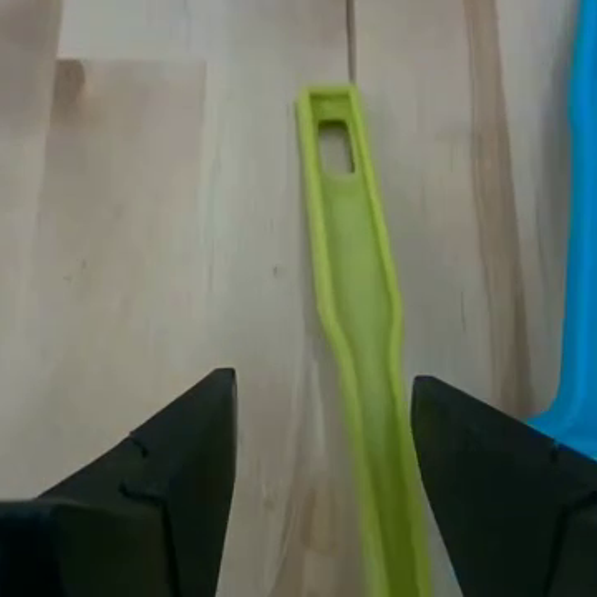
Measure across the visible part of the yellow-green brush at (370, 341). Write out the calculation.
True span ~ 1.8 cm
Edge pixels: (330, 347), (402, 337)
Span in the image = sqrt((402 - 330)**2 + (347 - 337)**2) = 73 px
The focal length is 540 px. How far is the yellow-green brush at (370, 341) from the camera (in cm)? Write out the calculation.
Depth = focal length * true span / span in the image = 540 * 1.8 / 73 = 13.3 cm
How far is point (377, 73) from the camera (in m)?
0.157
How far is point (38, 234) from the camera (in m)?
0.143
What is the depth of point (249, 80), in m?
0.155
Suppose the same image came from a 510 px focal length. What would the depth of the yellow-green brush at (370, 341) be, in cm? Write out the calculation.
Depth = focal length * true span / span in the image = 510 * 1.8 / 73 = 12.6 cm
